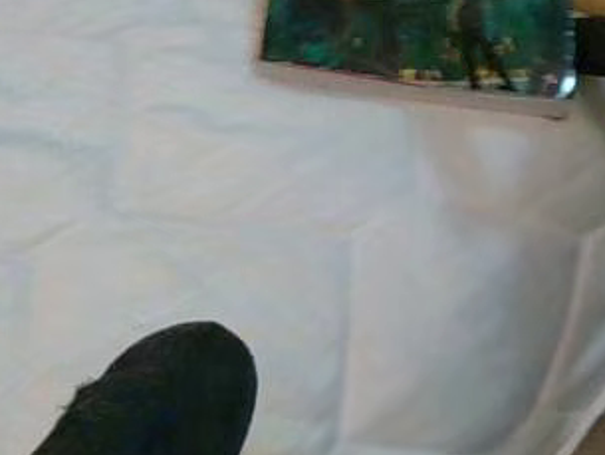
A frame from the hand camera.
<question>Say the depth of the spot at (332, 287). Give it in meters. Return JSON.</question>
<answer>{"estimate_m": 0.319}</answer>
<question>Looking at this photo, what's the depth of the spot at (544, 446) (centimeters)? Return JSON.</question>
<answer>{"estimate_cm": 37.6}</answer>
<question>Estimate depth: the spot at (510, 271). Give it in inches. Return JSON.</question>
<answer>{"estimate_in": 13.5}</answer>
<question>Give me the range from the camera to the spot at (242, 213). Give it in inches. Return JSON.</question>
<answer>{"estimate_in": 12.9}</answer>
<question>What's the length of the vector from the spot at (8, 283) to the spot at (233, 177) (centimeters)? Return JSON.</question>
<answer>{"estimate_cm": 9.0}</answer>
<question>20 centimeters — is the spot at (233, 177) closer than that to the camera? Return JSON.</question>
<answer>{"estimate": false}</answer>
